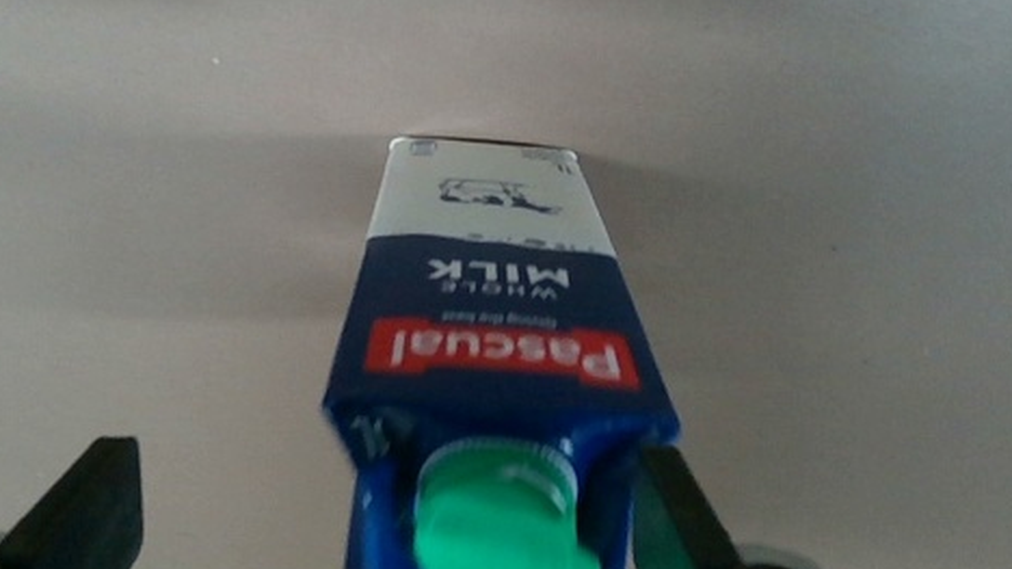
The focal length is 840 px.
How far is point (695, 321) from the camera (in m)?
0.37
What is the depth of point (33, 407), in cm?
39.1
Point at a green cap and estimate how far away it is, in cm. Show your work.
Pixel: (500, 552)
Edges: (416, 538), (576, 538)
Size in the image = 576 − 416 = 160 px
Physical size ≈ 3.0 cm
Depth = focal length × physical size / size in the image = 840 × 3.0 / 160 = 15.8 cm
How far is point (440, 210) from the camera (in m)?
0.26
